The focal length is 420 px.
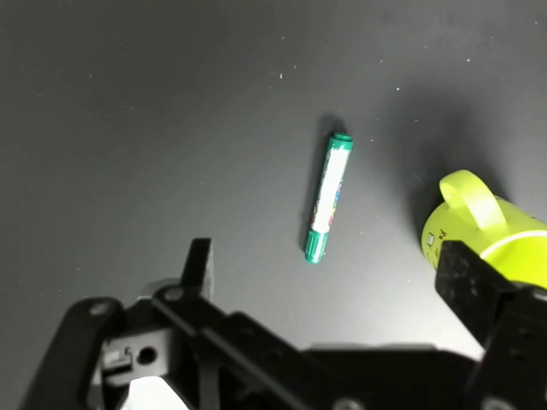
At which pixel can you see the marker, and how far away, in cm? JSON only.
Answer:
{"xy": [329, 191], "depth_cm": 35.7}

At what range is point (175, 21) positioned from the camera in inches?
13.11

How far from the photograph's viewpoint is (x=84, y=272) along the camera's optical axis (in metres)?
0.410

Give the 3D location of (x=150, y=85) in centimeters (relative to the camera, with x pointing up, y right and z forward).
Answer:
(10.2, -10.5, 34.9)

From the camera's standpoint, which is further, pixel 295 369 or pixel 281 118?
pixel 281 118

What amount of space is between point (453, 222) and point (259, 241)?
0.540 feet

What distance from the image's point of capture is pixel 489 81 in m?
0.341

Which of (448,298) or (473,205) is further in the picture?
(473,205)

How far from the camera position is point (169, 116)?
357 millimetres

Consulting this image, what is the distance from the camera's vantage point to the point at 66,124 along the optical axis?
0.363 m

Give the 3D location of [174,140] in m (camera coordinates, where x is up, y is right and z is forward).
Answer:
(0.057, -0.088, 0.364)

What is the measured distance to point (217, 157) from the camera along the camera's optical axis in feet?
1.206

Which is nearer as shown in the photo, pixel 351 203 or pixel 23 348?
pixel 351 203

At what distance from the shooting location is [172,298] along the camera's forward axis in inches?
4.39

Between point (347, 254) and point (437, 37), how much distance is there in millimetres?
194

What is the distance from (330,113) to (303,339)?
229 mm

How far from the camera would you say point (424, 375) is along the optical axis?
0.296ft

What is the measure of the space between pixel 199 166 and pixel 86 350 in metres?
0.290
